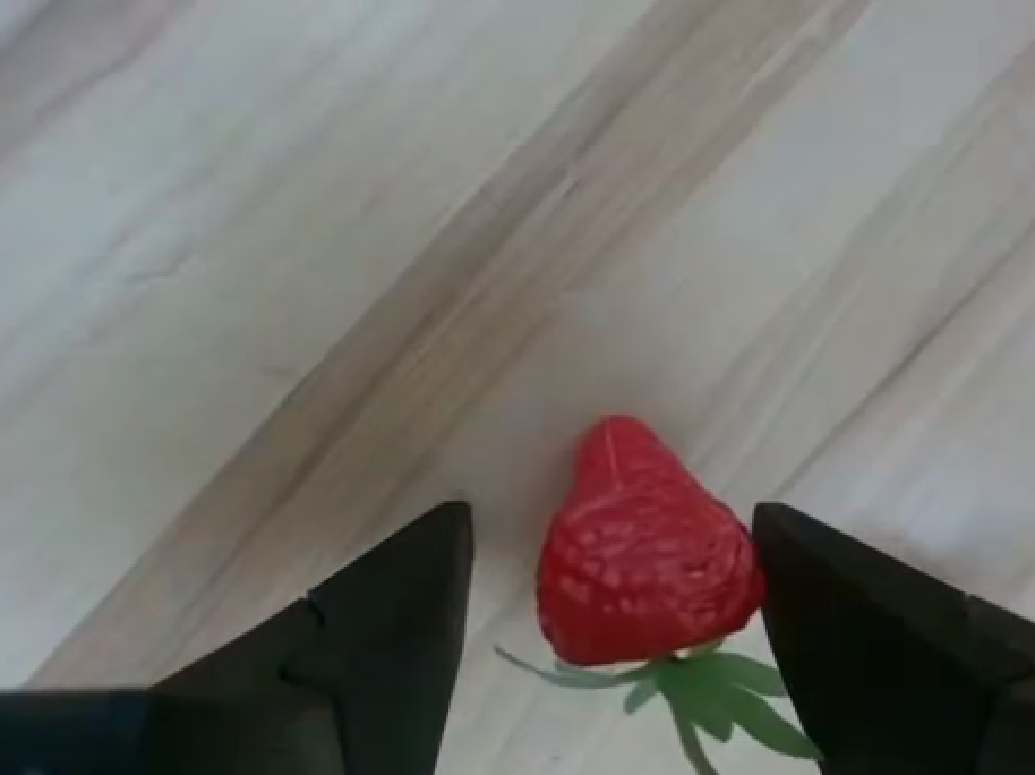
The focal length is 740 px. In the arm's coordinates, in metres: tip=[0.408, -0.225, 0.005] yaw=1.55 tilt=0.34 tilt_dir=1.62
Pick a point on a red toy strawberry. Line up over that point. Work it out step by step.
Red toy strawberry: at (644, 574)
Going straight down, the gripper lands at: (614, 542)
Offset right in the image ≈ -0.004 m
Offset up in the image ≈ 0.006 m (as if seen from straight overhead; perspective puts the point's pixel below the landing spot)
Image right, in the arm's axes = (cos(yaw), sin(yaw)) = (cos(1.55), sin(1.55)) = (0.021, 1.000)
Image up, in the arm's axes = (-sin(yaw), cos(yaw)) = (-1.000, 0.021)
Move = offset right × image right + offset up × image up = -0.004 × (0.021, 1.000) + 0.006 × (-1.000, 0.021) = (-0.006, -0.004) m
Target = tip + move = (0.408, -0.225) + (-0.006, -0.004) = (0.402, -0.229) m
Length of the move = √((-0.006)² + (-0.004)²) = 0.007 m
Lined up before the move (within 0.02 m)? 0.007 < 0.02, so yes
